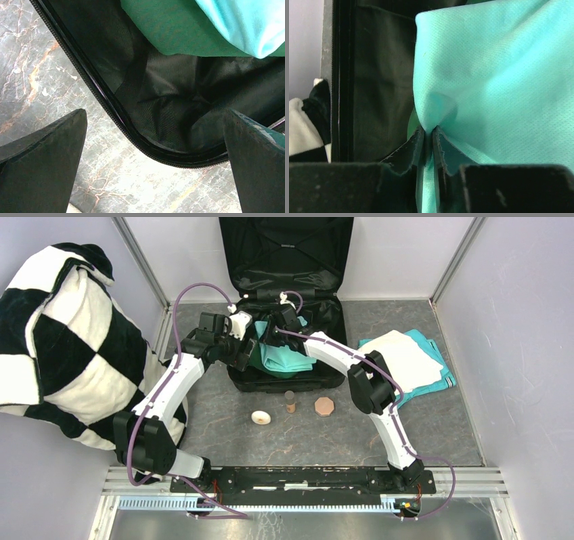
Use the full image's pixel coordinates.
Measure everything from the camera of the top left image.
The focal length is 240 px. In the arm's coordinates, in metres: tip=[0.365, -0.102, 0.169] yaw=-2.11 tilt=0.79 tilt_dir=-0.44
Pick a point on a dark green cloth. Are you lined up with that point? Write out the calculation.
Dark green cloth: at (178, 22)
Where the gripper would land, going straight down: (166, 88)
Error right in the image ≈ 0.015 m
Error up in the image ≈ 0.068 m
Image right, in the arm's axes = (cos(yaw), sin(yaw)) = (cos(-2.11), sin(-2.11)) = (-0.513, -0.858)
Image up, in the arm's axes = (-sin(yaw), cos(yaw)) = (0.858, -0.513)
Move = error right · image right + error up · image up = 0.015 · (-0.513, -0.858) + 0.068 · (0.858, -0.513) = (0.051, -0.048) m
Target = tip + move = (0.365, -0.102) + (0.051, -0.048) = (0.416, -0.150) m
Distance to move = √(0.051² + (-0.048)²) = 0.070 m
Lined up (within 0.02 m)? 0.070 ≥ 0.02, so no
